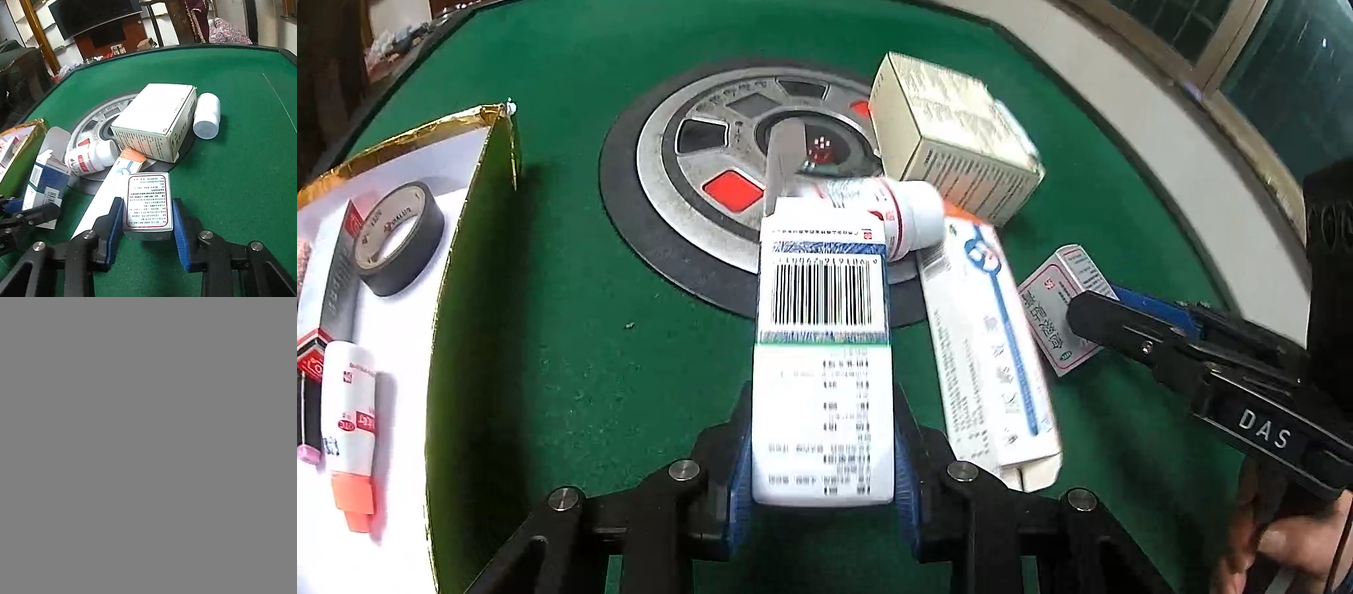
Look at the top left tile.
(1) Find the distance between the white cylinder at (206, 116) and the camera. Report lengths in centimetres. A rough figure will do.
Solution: I'd estimate 18 centimetres.
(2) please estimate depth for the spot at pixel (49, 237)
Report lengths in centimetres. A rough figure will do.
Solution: It's about 15 centimetres away.
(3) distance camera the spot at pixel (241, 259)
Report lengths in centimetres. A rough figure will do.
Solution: The spot at pixel (241, 259) sits about 6 centimetres away.
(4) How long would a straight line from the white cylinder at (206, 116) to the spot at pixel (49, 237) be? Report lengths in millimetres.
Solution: ~224 millimetres
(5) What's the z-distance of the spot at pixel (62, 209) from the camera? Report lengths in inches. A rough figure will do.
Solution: It's 7 inches away.
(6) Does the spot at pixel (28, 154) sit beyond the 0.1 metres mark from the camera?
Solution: yes
